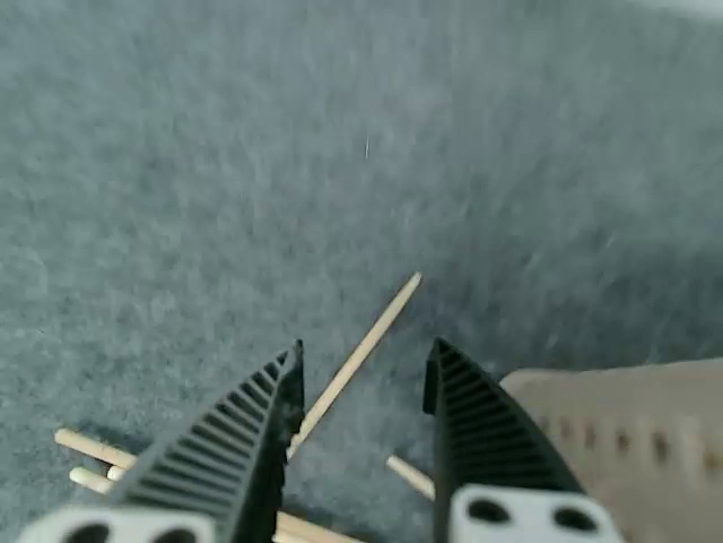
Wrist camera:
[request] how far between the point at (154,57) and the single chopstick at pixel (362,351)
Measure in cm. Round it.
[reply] 18 cm
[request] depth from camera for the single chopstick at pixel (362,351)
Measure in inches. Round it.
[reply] 9 in
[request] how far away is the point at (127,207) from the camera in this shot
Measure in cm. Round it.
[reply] 23 cm
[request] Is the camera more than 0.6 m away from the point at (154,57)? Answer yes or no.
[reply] no
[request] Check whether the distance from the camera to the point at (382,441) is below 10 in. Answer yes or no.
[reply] yes
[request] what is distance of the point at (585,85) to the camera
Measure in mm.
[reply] 266 mm
